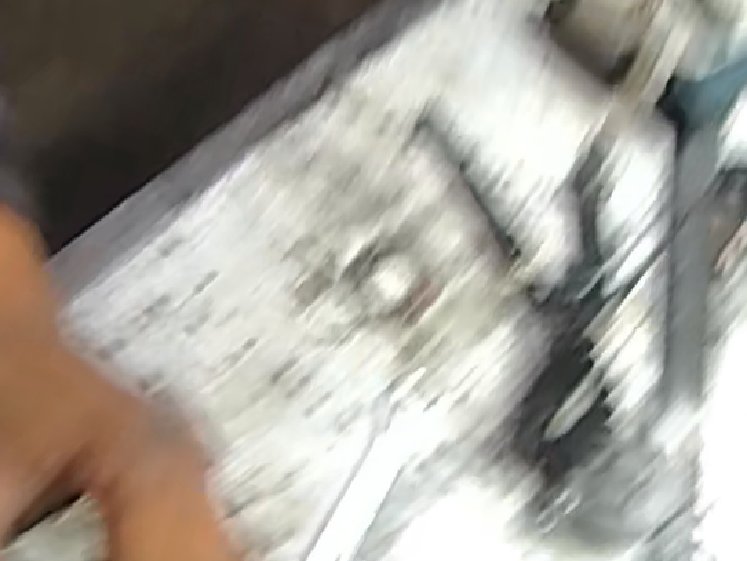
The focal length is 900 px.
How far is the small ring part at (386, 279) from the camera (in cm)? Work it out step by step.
Opposite edges: (358, 254), (420, 317)
Physical size ≈ 5.8 cm
Size in the image = √((420 − 358)² + (317 − 254)²) = 88 px
Distance from the camera = focal length × physical size ÷ size in the image = 900 × 5.8 ÷ 88 = 59.3 cm
